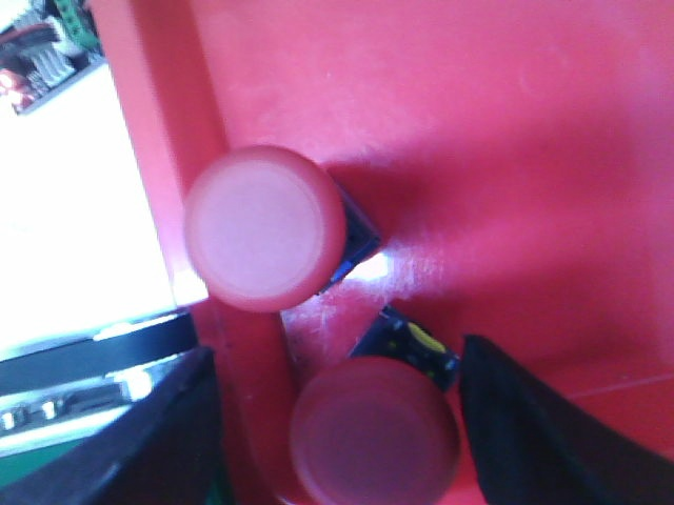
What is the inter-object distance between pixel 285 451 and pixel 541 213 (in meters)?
0.12

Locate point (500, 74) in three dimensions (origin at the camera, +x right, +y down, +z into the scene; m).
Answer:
(0.058, -0.057, 0.180)

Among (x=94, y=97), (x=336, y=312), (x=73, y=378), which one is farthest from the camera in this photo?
(x=94, y=97)

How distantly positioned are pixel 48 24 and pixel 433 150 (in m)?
0.16

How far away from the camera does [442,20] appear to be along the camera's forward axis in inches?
7.20

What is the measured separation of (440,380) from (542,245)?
0.07 meters

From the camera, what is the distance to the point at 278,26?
19.3cm

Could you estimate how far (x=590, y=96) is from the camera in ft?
0.57

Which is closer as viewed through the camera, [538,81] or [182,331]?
[182,331]

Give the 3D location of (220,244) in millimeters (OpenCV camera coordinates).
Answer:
(-26, 1, 118)

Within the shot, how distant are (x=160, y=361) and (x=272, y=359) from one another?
60 millimetres

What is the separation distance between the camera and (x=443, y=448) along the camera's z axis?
10.8cm

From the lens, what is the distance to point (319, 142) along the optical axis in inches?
7.56

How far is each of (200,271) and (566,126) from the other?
0.431 ft

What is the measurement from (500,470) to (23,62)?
22.4cm

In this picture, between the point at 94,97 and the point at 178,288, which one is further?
the point at 94,97

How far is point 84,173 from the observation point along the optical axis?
0.705ft

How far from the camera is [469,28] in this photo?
7.14 inches

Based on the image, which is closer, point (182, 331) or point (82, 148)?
point (182, 331)

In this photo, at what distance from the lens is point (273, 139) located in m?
0.20

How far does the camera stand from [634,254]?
0.17 meters

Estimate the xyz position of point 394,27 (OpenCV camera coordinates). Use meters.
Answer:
(0.022, -0.076, 0.186)

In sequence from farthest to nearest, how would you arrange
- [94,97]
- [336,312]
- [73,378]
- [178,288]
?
[94,97], [336,312], [178,288], [73,378]
